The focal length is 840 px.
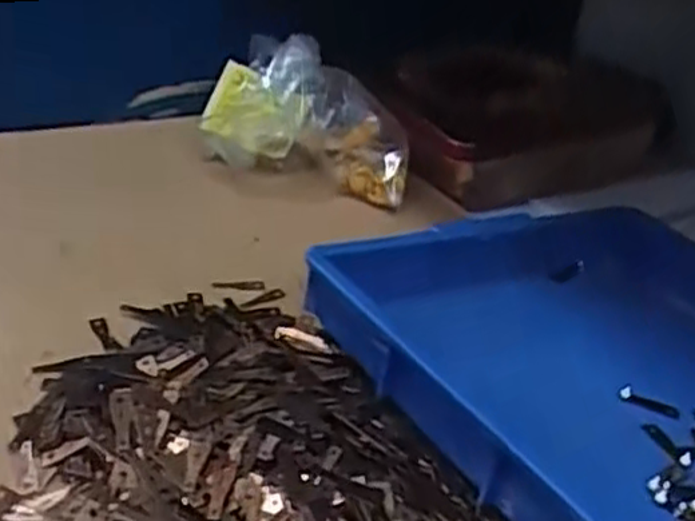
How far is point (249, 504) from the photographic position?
35.3 centimetres

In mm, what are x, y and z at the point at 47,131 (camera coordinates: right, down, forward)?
(-269, -116, 743)

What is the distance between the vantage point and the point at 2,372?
0.462 metres

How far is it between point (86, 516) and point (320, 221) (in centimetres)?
38.3

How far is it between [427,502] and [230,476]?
89 millimetres

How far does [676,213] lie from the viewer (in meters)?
0.790

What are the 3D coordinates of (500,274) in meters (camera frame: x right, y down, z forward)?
(0.102, 0.009, 0.566)

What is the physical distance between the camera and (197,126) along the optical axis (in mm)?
772

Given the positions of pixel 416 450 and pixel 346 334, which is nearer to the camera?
pixel 416 450

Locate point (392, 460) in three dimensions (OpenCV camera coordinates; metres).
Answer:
(0.021, 0.094, 0.399)

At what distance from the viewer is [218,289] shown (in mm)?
565

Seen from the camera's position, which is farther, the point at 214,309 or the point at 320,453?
the point at 214,309

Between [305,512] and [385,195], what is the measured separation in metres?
0.370

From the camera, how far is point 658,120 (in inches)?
31.60

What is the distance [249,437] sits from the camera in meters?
0.385

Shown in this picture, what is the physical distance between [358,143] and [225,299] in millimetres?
223

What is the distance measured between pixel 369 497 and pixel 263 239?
34.8 centimetres

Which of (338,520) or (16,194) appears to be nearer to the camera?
(338,520)

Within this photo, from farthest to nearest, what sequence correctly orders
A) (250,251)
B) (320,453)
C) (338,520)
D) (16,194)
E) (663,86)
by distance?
1. (663,86)
2. (250,251)
3. (16,194)
4. (320,453)
5. (338,520)

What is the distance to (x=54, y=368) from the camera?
1.520 feet

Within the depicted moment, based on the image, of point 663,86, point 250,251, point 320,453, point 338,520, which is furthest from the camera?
point 663,86

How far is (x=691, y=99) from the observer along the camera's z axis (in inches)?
30.42

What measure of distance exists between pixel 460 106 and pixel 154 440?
486 mm
